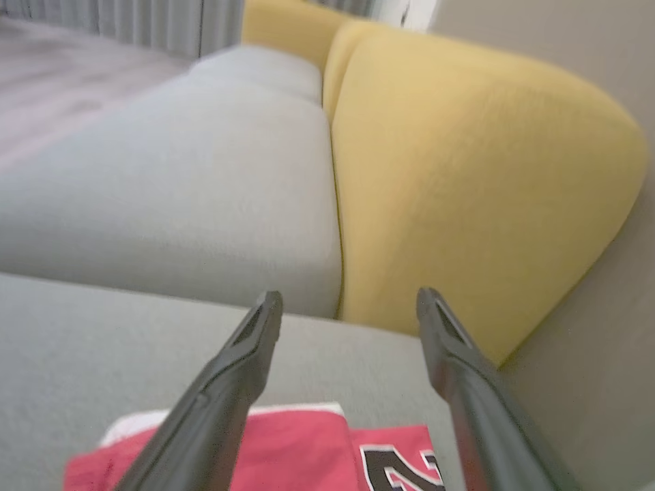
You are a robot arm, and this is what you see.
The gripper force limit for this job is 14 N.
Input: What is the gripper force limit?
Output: 14 N
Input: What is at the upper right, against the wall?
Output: It is a yellow sofa back cushion.
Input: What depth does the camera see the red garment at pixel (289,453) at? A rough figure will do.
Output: It's roughly 184 mm from the lens.
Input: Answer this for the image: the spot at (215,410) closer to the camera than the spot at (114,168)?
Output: yes
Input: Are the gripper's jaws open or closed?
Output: Open
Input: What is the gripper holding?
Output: The gripper isn't holding anything.
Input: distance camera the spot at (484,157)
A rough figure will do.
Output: About 374 mm from the camera.
